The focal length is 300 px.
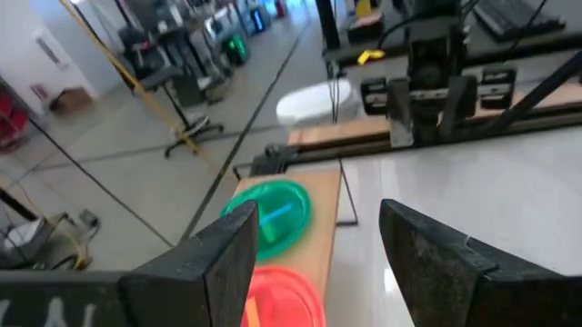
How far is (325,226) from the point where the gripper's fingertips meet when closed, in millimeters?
318

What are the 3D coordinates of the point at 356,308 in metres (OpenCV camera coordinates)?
(0.101, 0.225, 0.464)

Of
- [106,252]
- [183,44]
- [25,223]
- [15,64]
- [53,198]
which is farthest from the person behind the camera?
[15,64]

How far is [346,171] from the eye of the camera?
729mm

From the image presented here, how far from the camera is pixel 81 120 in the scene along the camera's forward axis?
512.9 cm

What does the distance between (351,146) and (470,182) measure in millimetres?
294

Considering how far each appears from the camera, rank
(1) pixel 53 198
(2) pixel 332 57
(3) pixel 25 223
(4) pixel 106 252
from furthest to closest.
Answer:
(1) pixel 53 198
(3) pixel 25 223
(4) pixel 106 252
(2) pixel 332 57

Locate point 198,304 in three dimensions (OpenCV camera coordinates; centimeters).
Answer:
(-1.8, 2.7, 5.6)

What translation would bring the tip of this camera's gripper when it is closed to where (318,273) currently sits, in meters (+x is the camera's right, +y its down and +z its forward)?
(0.021, 0.114, 0.255)

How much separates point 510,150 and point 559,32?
1.462 ft

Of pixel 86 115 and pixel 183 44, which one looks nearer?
pixel 183 44

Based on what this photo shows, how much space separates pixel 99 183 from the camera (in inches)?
118.85

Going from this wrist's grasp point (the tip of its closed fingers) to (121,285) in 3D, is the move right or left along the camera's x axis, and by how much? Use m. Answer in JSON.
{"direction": "left", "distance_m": 0.031}

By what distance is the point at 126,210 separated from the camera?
8.200 ft

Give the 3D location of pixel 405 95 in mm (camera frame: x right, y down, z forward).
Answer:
(147, -93, 387)

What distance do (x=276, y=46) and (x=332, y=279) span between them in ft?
16.326

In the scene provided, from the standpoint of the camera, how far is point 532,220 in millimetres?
480

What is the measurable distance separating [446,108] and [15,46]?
6.355 meters

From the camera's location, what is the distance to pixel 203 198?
2.306 m

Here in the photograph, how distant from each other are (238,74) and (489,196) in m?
4.349

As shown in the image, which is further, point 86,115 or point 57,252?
point 86,115

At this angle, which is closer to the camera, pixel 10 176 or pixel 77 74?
pixel 10 176

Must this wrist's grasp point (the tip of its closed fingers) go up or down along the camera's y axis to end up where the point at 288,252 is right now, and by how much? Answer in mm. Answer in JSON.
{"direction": "down", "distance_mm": 100}

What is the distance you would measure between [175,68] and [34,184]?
2.431m

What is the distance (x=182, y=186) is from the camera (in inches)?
99.93

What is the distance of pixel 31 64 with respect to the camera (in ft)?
15.325

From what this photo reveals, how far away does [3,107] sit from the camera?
4.165 m
